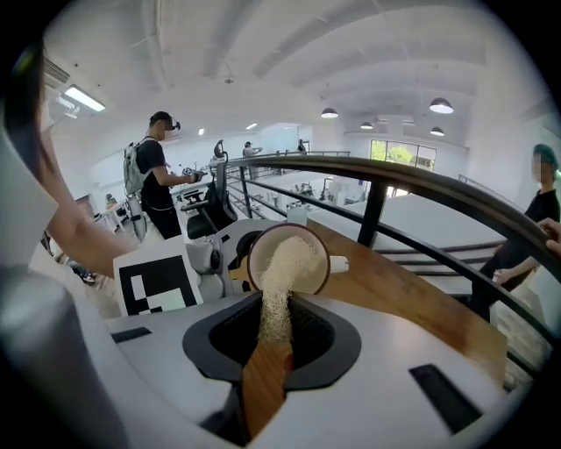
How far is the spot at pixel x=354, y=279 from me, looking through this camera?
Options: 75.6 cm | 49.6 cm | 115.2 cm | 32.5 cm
32.5 cm
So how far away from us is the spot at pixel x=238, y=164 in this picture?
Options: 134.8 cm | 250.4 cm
134.8 cm
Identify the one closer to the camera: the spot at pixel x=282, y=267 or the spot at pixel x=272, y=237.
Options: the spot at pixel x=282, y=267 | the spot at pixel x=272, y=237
the spot at pixel x=282, y=267
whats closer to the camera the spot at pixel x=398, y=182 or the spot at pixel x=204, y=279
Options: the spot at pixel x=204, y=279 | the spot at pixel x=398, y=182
the spot at pixel x=204, y=279
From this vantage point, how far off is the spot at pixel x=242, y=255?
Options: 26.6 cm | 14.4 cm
14.4 cm
